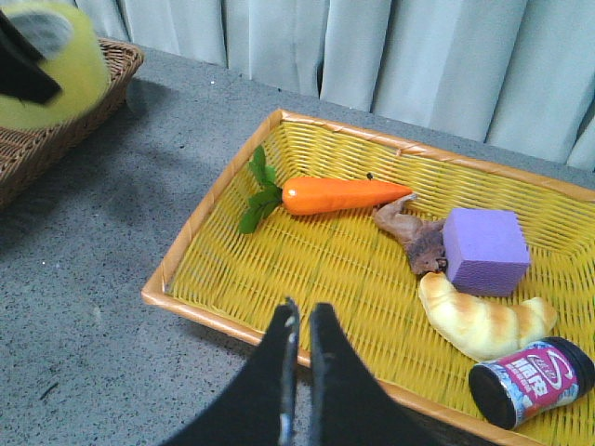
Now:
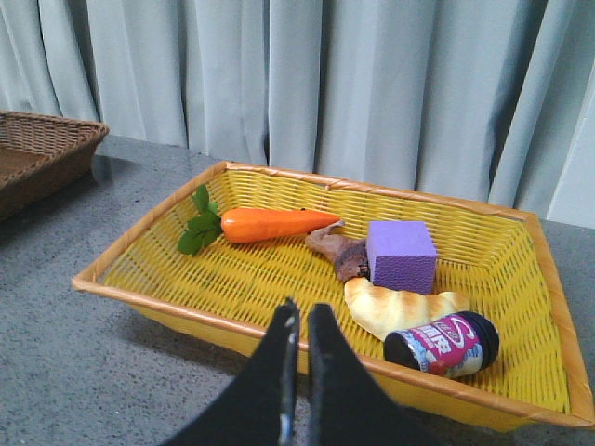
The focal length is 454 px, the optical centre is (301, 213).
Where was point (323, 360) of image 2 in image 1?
on the gripper
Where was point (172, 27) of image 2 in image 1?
out of view
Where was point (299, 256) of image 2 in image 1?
[365, 232]
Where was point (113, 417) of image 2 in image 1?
hidden
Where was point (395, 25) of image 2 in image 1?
out of view
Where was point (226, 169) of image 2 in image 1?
[282, 120]
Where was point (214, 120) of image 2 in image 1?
[261, 42]
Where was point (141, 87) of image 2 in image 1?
out of view
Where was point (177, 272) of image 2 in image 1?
[239, 254]
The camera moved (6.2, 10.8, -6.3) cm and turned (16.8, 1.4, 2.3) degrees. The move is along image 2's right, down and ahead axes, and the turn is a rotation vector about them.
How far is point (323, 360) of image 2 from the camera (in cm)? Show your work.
In image 1: it moves with the camera, so can't triangulate
Depth ≈ 8.6 cm
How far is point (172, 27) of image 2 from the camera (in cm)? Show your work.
In image 1: out of view, so can't triangulate
Depth ≈ 71.3 cm
